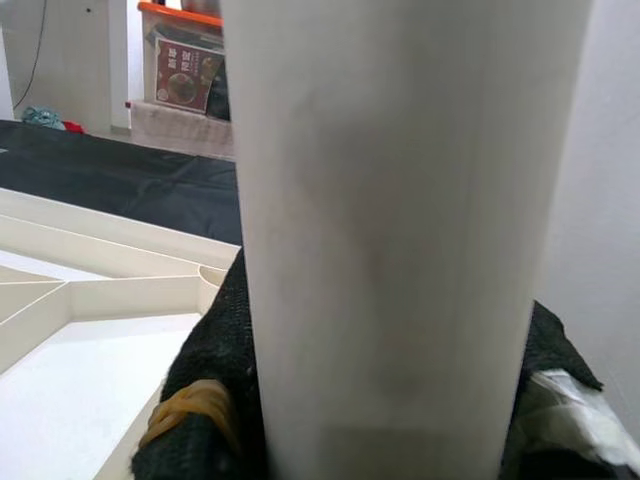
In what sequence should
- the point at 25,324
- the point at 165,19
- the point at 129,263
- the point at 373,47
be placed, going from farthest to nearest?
the point at 165,19, the point at 129,263, the point at 25,324, the point at 373,47

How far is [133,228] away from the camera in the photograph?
1.286ft

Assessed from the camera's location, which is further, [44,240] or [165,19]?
[165,19]

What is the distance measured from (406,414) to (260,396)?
0.022 meters

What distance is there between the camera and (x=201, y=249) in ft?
1.259

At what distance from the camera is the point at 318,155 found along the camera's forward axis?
0.053 metres

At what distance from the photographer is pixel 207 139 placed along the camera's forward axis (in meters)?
1.242

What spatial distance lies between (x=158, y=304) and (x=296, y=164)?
30.9cm

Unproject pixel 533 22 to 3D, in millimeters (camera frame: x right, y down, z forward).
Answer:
(25, -24, 47)

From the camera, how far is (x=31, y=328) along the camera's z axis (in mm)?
270

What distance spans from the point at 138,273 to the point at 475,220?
363 millimetres

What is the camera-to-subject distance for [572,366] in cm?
6.6

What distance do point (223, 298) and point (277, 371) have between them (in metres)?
0.020

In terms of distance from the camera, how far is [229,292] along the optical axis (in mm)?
75

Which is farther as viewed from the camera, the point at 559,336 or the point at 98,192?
the point at 98,192

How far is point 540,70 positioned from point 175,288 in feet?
1.065

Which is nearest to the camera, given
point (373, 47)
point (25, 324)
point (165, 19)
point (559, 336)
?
point (373, 47)

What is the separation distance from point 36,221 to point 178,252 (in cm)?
15.5

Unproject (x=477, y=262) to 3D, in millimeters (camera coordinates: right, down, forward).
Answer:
(21, 4, 55)

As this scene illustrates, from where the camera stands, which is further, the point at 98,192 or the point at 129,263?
the point at 98,192

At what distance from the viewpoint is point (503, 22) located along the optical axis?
46 mm

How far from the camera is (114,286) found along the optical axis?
313 millimetres

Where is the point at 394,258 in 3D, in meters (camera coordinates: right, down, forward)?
(0.010, 0.003, 0.055)
